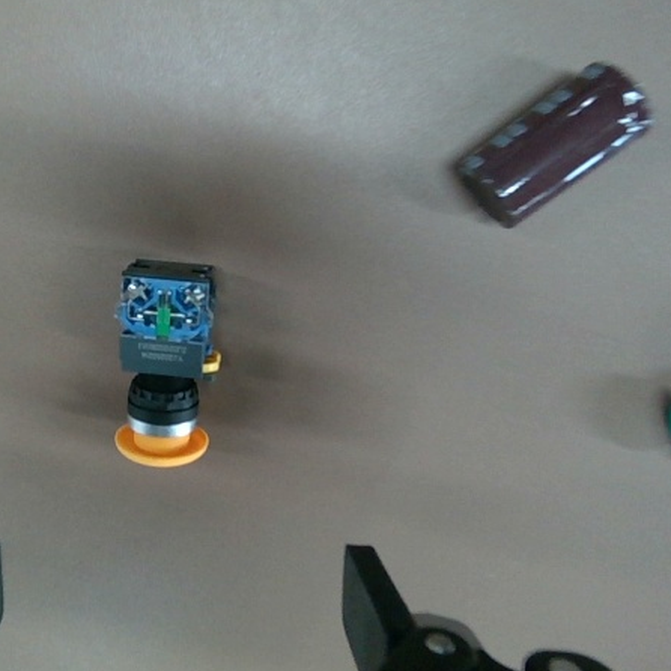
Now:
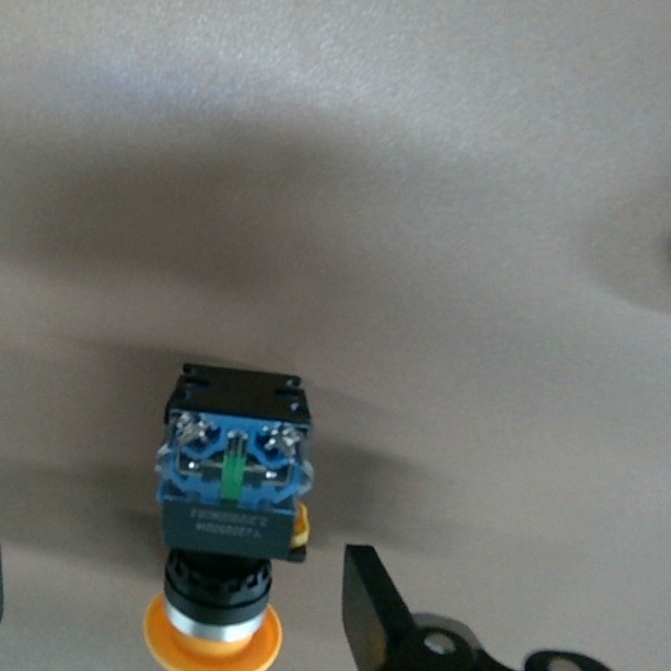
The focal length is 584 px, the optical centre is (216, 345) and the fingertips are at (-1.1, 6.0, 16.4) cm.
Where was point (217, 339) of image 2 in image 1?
[156, 241]
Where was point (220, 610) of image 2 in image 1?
[162, 413]
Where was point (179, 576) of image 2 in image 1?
[135, 395]
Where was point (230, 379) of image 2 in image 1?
[163, 264]
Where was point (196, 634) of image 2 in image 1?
[149, 433]
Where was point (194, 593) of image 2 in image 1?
[144, 404]
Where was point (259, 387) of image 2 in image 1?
[182, 267]
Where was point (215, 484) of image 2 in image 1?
[152, 326]
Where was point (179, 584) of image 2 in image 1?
[135, 400]
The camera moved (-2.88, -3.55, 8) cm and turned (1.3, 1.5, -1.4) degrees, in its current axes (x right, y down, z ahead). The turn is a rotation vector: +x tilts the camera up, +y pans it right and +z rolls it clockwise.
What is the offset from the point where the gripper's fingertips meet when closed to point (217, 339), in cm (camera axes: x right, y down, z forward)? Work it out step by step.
Match in image 1: (156, 241)
Lens distortion: small
Corrected for the turn = (156, 241) rotated by (-1.3, -1.5, 1.4) degrees = (143, 253)
Shift in y = 253 - 339 = -86 px
Pixels from centre = 253 - 345 = -92 px
Depth = (focal length * move down - pixels from centre * move ahead) / shift = (584 * (-3.55) - (-92) * 8) / (-86) = (-2073.2 - (-736)) / (-86) = -1337.2 / (-86) = 15.5 cm
Right of the camera = (x - centre x) * depth / focal length = (217 - 216) * 15.5 / 584 = 0.0 cm
Down from the camera = (y - centre y) * depth / focal length = (339 - 345) * 15.5 / 584 = -0.2 cm
Offset = (right, down, depth) - fingertips = (0.0, -0.2, 15.5) - (-1.1, 6.0, 16.4) = (1.1, -6.2, -0.9) cm
Would the fingertips close on that exact spot? no
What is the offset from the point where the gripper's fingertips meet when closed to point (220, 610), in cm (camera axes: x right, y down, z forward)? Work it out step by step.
Match in image 1: (162, 413)
Lens distortion: small
Corrected for the turn = (162, 413) rotated by (-1.3, -1.5, 1.4) degrees = (145, 425)
Shift in y = 425 - 610 = -185 px
Pixels from centre = 425 - 345 = 80 px
Depth = (focal length * move down - pixels from centre * move ahead) / shift = (584 * (-3.55) - 80 * 8) / (-185) = (-2073.2 - 640) / (-185) = -2713.2 / (-185) = 14.7 cm
Right of the camera = (x - centre x) * depth / focal length = (220 - 216) * 14.7 / 584 = 0.1 cm
Down from the camera = (y - centre y) * depth / focal length = (610 - 345) * 14.7 / 584 = 6.7 cm
Offset = (right, down, depth) - fingertips = (0.1, 6.7, 14.7) - (-1.1, 6.0, 16.4) = (1.2, 0.7, -1.7) cm
Would the fingertips close on that exact spot? yes
